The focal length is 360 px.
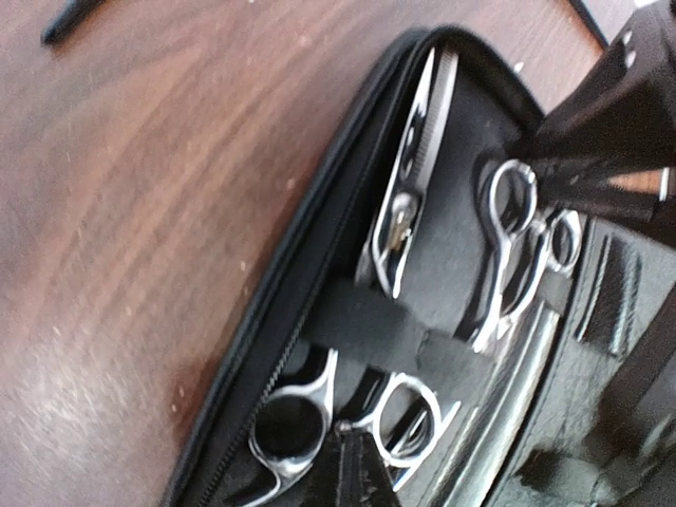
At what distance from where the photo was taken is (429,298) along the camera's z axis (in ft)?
0.350

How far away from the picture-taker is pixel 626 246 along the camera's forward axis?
0.134 m

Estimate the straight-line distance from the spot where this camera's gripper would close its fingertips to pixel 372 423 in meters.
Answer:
0.010

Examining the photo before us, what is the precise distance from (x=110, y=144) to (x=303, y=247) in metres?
0.061

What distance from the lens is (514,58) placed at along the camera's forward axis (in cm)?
13.9

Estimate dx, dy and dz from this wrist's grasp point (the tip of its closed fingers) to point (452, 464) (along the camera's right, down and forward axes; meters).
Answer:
(0.039, 0.022, 0.022)

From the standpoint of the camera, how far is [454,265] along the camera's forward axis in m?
0.110

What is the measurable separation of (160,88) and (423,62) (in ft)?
0.266

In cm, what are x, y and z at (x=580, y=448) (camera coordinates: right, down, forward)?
(10.1, 7.9, 11.7)

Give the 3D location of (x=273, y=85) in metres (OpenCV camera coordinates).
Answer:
(-0.022, -0.054, 0.096)

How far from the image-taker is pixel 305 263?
8.9 centimetres

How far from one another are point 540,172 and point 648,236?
5.1 centimetres

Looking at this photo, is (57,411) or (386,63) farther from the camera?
(386,63)

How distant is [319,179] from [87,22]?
0.091 metres

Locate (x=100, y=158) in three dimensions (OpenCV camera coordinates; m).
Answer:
(-0.066, -0.028, 0.077)

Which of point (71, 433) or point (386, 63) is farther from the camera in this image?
point (386, 63)

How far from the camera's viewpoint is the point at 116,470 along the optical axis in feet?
0.255

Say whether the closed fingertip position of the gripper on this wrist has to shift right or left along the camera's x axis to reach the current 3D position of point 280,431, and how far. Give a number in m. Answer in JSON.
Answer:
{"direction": "left", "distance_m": 0.019}

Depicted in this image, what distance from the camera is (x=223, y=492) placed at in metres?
0.084

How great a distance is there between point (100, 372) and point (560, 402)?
6.54 inches

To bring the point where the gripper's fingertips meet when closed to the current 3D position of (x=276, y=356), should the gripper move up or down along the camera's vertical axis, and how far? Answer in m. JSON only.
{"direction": "up", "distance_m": 0.031}

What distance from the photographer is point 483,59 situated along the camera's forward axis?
0.109m

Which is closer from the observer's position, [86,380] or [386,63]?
[86,380]

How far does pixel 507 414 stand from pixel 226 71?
0.508ft

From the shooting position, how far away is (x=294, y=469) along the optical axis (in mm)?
87
